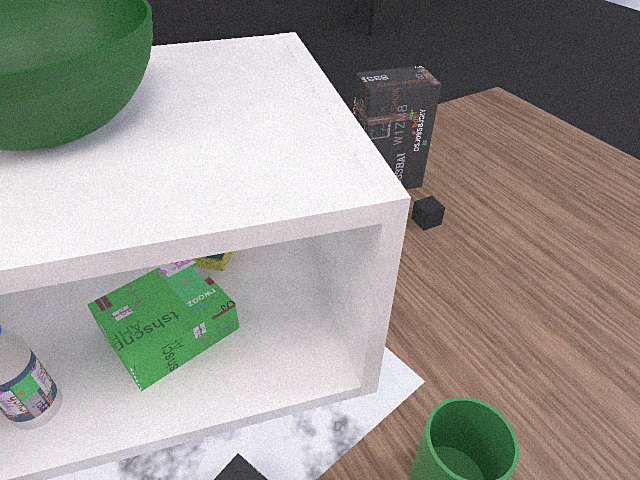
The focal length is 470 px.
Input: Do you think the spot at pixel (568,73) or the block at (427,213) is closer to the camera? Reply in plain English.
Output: That would be the block at (427,213).
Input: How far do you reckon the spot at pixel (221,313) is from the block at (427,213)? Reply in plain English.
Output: Close to 31.3cm.
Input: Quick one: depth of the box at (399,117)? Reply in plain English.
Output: It's 63.3cm away.
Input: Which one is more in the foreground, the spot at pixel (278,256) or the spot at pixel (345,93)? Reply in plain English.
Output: That would be the spot at pixel (278,256).
